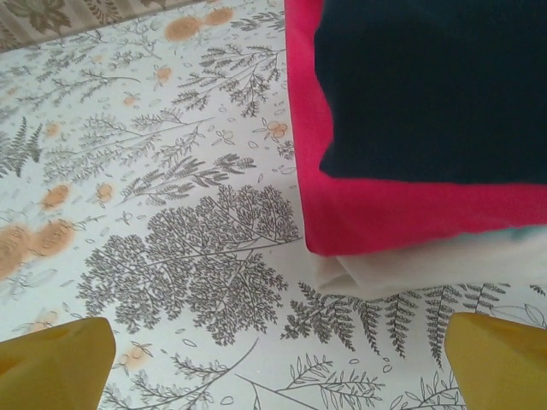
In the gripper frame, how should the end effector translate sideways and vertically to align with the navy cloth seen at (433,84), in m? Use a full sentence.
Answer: The in-plane displacement from the gripper axis to the navy cloth seen at (433,84) amounts to 0.041 meters to the right and 0.063 meters up.
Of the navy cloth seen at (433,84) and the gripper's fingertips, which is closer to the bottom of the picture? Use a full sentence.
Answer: The gripper's fingertips are nearer the bottom of the picture than the navy cloth seen at (433,84).
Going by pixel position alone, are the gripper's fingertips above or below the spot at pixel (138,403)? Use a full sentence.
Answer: In the picture, the gripper's fingertips are above the spot at pixel (138,403).
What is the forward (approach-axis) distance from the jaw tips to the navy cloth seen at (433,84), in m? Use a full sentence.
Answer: The forward offset of the navy cloth seen at (433,84) from the gripper's fingertips along the approach axis is 0.025 meters.
